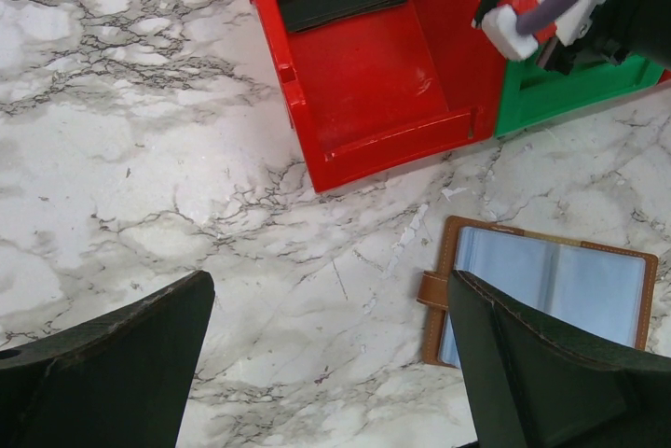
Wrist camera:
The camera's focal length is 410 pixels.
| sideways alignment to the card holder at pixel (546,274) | Right by 0.143 metres. |
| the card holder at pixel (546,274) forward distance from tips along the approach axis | 0.072 metres. |
